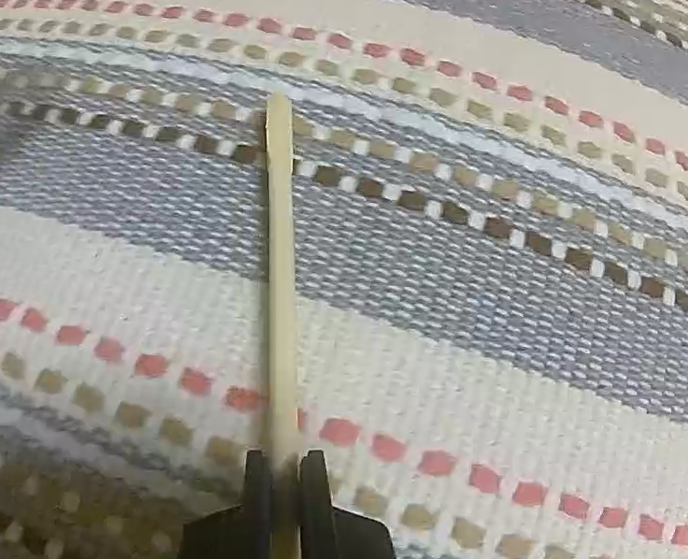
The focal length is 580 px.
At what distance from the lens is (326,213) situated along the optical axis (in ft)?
0.539

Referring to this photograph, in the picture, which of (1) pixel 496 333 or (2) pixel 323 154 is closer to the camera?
(1) pixel 496 333

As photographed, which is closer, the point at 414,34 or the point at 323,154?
the point at 323,154

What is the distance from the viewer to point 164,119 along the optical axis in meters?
0.176

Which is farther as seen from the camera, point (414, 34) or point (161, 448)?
point (414, 34)

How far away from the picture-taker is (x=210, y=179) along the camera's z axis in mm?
168

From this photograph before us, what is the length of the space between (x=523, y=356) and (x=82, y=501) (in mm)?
123

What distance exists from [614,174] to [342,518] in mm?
144

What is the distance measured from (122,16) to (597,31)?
0.187 metres

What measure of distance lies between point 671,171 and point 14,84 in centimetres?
24.1

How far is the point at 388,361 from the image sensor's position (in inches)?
5.84

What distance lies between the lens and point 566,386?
0.148 metres

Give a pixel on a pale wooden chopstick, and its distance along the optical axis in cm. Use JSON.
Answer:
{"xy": [281, 286], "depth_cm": 15.2}

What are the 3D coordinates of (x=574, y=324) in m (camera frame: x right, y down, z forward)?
(0.066, 0.012, 0.155)

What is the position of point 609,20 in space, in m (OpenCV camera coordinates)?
(0.113, -0.110, 0.206)

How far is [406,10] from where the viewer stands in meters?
0.200

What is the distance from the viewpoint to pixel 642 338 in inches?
6.07

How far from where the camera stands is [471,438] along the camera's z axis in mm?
141
